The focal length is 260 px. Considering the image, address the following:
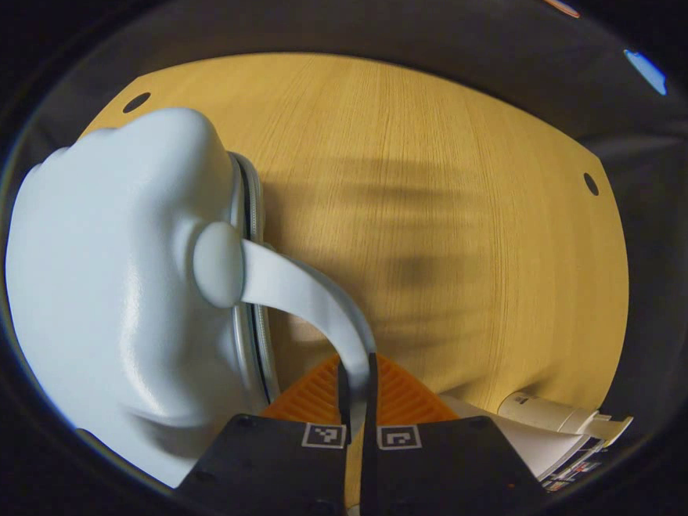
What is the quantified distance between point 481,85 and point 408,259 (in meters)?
0.390

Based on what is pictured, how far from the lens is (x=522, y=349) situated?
23.9 centimetres

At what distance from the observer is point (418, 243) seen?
253 mm

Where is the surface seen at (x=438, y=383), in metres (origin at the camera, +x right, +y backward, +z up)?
(0.096, -0.219, -0.150)

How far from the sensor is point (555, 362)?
0.238 m

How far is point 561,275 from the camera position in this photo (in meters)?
0.273

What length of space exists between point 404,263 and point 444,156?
0.575 ft

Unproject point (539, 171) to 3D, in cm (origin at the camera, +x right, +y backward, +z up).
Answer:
(32.6, -30.3, 16.9)

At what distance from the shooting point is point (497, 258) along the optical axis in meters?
0.262

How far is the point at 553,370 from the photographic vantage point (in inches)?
9.21

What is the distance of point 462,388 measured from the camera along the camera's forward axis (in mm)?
218

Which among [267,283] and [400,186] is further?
[400,186]

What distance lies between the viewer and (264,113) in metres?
0.271

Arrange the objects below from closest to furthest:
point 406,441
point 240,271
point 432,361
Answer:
point 406,441 → point 240,271 → point 432,361

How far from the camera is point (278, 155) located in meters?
0.254

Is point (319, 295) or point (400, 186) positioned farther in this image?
point (400, 186)

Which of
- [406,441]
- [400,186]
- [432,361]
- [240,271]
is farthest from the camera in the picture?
[400,186]

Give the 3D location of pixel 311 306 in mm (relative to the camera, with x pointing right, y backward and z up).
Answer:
(-16, -119, -27)

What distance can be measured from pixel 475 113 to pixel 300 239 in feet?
1.189

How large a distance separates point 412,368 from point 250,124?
1.225ft

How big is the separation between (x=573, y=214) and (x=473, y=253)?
0.272 metres

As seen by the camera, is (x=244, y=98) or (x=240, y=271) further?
(x=244, y=98)

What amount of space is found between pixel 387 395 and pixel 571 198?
19.28 inches
